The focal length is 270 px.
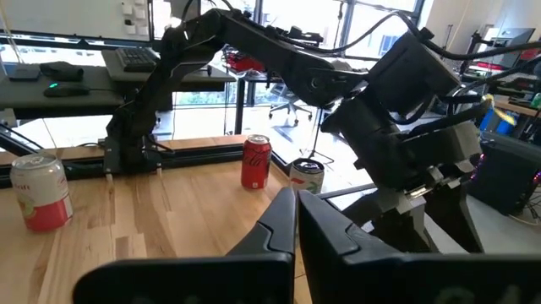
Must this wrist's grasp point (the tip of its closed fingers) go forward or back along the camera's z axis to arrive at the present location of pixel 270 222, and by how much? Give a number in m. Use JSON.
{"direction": "back", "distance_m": 0.035}

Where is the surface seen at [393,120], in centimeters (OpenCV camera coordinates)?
(13.4, -3.7, 31.3)

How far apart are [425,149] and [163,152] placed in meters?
0.623

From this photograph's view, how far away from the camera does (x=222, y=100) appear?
388.8 centimetres

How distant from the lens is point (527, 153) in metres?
2.225

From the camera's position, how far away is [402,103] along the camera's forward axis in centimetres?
29.1

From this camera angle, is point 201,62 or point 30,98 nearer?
point 201,62

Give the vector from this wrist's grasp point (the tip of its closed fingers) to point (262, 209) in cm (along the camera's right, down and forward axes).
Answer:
(-4.0, 10.4, 48.8)

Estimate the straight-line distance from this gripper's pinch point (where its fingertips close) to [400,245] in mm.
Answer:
210

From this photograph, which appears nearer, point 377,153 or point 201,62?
point 377,153

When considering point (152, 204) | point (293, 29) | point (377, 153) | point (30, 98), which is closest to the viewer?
point (377, 153)

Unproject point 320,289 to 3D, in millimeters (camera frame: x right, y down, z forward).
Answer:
(12, 36, 73)

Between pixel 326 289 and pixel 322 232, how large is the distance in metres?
0.014

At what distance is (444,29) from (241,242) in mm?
6132

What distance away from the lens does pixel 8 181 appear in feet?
1.813

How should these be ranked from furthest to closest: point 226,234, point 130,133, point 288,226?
point 130,133, point 226,234, point 288,226

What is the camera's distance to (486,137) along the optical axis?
251.7 centimetres

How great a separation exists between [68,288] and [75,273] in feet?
0.085

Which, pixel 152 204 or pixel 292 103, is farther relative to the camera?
pixel 292 103

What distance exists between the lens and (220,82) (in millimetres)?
1127

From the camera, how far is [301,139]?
3312 mm

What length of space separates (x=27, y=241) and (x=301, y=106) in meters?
3.603

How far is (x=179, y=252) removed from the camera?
1.506 feet

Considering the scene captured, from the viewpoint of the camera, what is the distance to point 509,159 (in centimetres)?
229.8

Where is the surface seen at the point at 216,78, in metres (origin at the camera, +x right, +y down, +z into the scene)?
(-0.240, -0.298, 1.114)

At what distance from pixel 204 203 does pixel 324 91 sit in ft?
1.252

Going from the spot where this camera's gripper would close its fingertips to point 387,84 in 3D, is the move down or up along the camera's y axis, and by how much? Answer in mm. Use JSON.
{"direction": "up", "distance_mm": 91}
